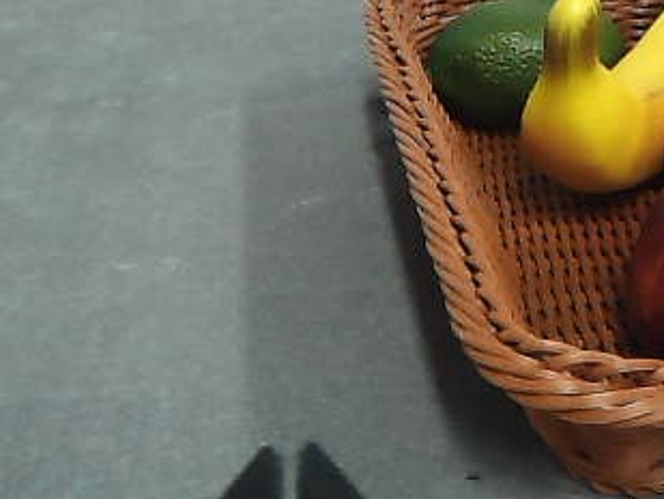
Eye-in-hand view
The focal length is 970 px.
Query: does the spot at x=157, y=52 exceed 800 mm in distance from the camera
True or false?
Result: False
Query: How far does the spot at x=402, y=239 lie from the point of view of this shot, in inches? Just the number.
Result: 15.0
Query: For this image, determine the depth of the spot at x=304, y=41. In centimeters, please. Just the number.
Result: 56.2
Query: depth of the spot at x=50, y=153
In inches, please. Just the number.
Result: 17.9
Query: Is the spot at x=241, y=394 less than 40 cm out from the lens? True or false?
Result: True
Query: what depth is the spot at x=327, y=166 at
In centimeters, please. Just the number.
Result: 43.3
